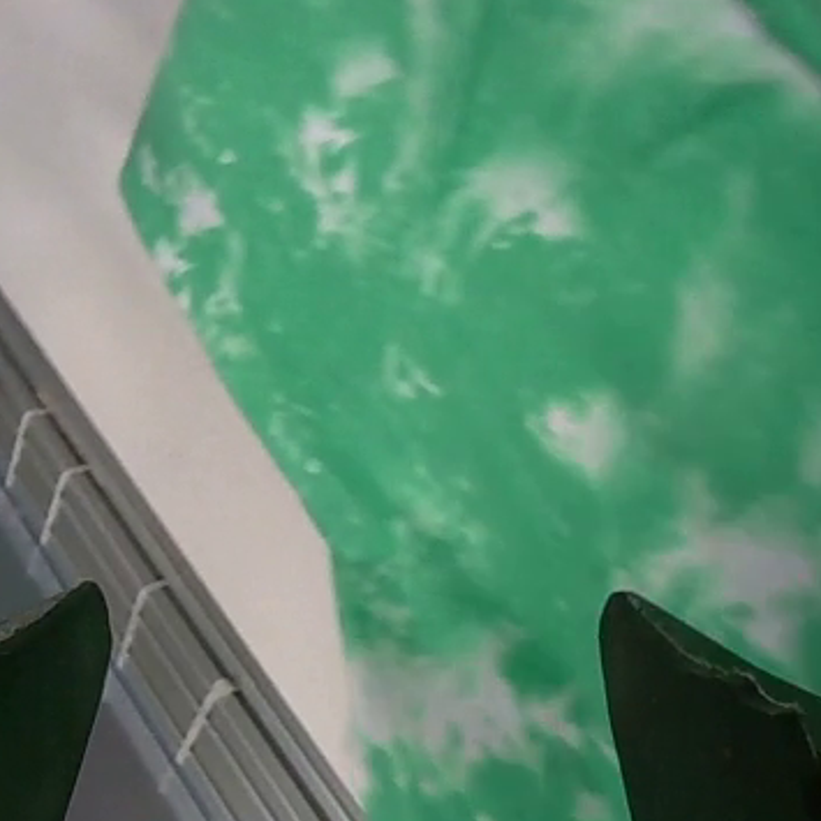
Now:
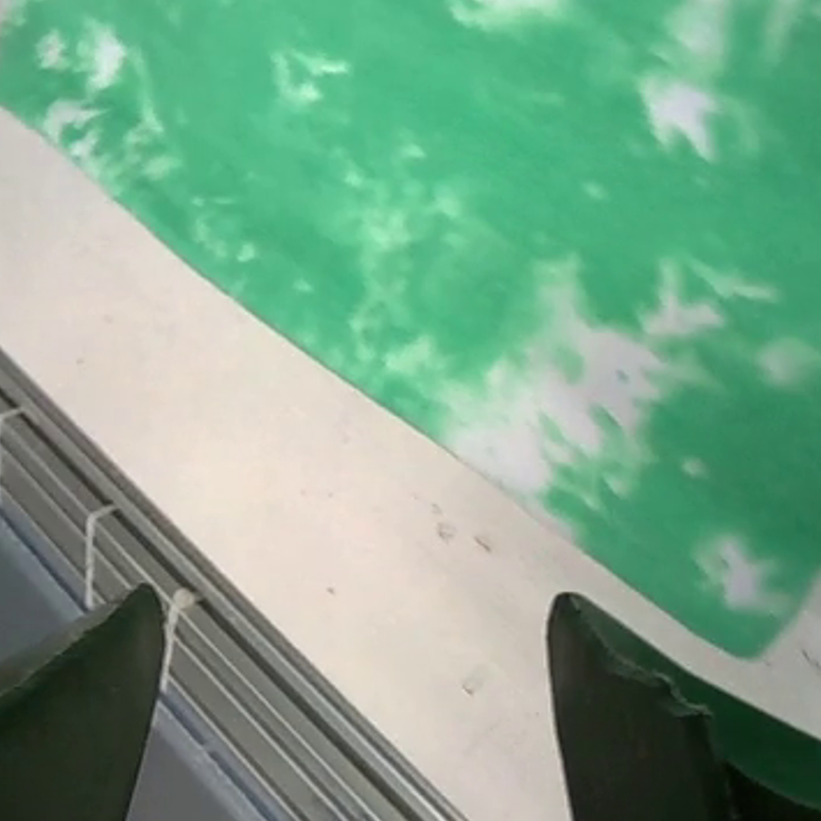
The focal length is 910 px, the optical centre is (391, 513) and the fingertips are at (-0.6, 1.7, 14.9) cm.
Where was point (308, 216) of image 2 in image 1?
[373, 468]
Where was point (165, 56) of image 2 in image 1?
[271, 266]
